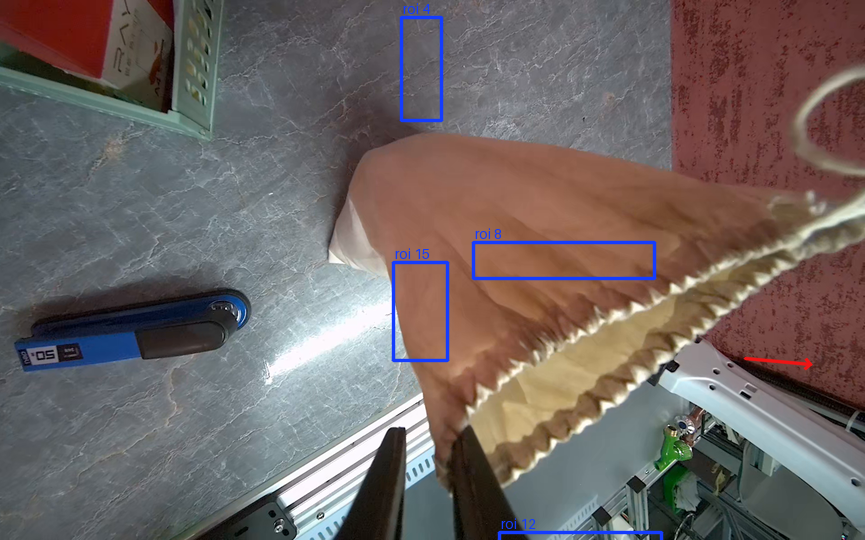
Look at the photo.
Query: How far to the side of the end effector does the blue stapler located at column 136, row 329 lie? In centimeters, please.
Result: 23.7 cm to the left, approximately.
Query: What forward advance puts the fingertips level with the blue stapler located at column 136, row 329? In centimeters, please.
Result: 13.6 cm or so.
